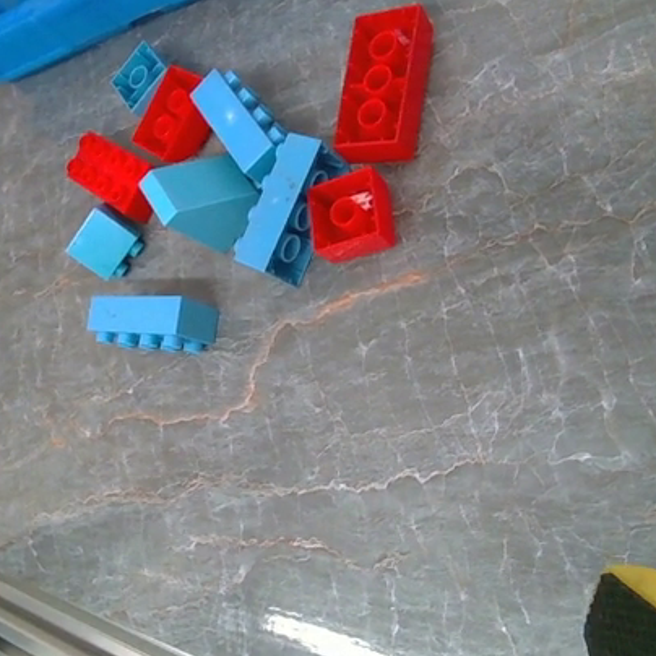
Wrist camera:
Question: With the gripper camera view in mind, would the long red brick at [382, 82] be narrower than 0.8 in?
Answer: No.

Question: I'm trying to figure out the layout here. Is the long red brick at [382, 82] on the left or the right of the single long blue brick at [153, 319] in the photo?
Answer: right

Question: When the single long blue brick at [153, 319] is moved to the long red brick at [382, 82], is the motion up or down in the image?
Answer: up

